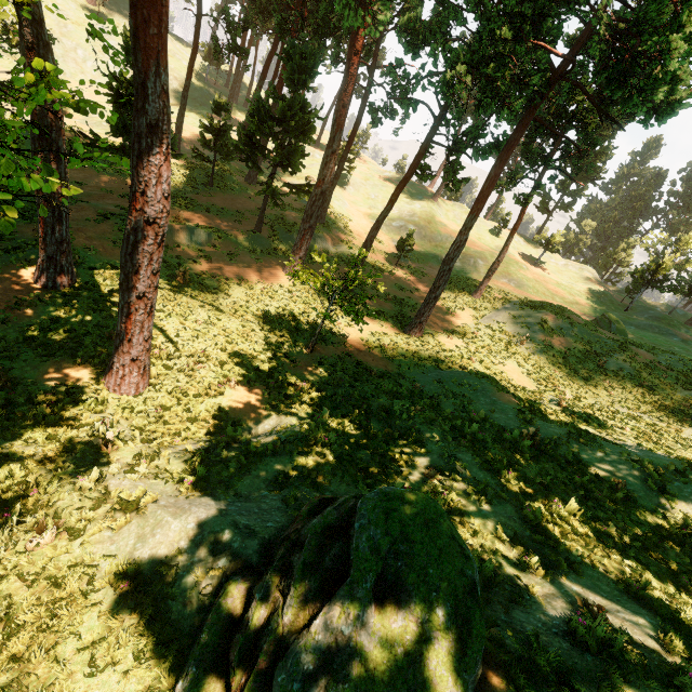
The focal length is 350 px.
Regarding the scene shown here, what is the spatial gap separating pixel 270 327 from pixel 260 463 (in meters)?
9.45

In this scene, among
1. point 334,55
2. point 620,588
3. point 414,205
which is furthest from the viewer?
point 414,205

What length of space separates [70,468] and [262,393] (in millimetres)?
6569

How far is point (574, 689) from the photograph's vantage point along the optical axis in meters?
4.47

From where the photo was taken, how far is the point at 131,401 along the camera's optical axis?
10.6m

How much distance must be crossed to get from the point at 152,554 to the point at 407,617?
166 inches

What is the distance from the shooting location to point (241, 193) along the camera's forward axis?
2986 cm

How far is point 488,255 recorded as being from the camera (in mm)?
42375

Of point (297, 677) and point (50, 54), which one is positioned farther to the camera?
point (50, 54)

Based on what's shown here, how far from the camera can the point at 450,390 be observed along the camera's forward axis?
617 inches

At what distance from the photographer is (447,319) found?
87.6ft

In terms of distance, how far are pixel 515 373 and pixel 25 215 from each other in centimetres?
2621

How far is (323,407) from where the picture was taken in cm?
1198

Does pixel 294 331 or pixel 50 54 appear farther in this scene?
pixel 294 331

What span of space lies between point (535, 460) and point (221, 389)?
35.0 ft

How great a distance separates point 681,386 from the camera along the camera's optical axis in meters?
22.2

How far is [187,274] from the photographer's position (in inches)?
668

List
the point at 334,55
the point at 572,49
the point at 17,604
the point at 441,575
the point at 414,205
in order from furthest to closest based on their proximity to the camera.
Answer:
the point at 414,205 → the point at 334,55 → the point at 572,49 → the point at 17,604 → the point at 441,575

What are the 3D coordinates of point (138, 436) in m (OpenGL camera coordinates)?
(-5.72, -2.49, -9.55)

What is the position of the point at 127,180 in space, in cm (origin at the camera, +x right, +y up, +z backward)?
(-1586, 1202, -2506)

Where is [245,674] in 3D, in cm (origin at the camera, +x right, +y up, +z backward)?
(-120, -394, -415)

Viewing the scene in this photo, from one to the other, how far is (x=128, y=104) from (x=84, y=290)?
11299 millimetres

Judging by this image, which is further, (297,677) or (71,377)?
(71,377)
